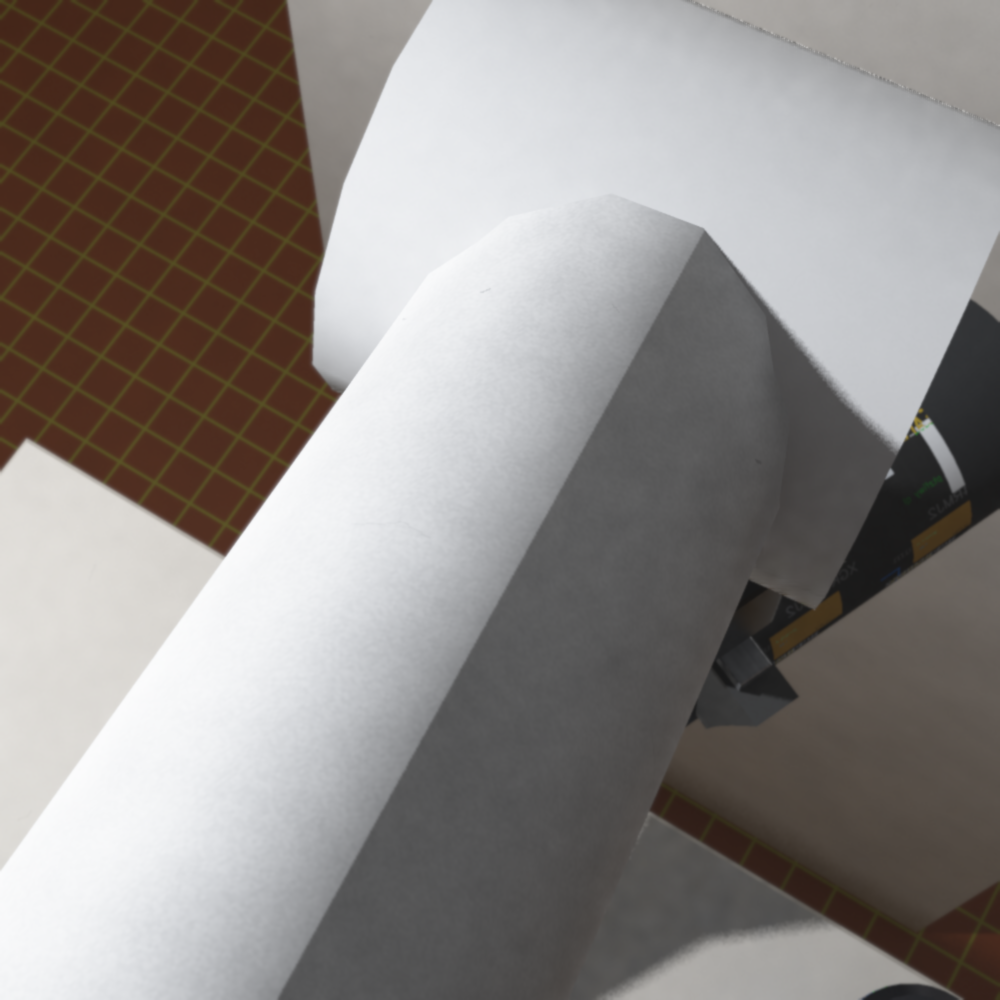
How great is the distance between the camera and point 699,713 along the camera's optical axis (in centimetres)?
57.1

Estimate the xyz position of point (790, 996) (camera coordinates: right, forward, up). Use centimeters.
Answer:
(11.0, 68.2, -18.8)

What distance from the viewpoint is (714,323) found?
0.958 ft

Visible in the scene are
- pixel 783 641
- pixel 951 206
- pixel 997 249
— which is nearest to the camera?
pixel 951 206

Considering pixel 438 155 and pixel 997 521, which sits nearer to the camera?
pixel 438 155

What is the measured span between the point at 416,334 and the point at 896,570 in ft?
1.11

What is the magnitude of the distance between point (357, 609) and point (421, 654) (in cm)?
1.1

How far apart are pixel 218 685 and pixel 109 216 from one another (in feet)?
5.20

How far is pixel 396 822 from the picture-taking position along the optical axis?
0.718 ft

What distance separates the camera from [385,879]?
0.704 ft

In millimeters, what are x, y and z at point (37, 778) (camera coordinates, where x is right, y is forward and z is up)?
(-182, 708, -110)

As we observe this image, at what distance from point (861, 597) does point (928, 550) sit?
0.092 ft

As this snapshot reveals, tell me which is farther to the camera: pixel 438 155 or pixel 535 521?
pixel 438 155

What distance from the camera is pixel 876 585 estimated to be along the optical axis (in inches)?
23.32

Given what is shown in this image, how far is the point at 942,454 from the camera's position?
1.902 ft

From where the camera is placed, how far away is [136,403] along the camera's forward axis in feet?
5.50

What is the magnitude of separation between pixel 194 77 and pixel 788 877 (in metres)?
0.97

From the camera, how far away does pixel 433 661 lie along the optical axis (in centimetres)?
23.4

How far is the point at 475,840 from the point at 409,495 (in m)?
0.05

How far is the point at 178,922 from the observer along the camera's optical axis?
0.672ft

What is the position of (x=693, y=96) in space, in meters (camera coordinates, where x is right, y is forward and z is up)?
(0.033, 0.308, 0.069)

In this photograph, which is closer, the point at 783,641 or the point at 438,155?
the point at 438,155

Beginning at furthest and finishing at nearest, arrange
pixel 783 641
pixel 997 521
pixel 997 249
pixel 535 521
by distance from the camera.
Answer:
pixel 997 521 → pixel 997 249 → pixel 783 641 → pixel 535 521
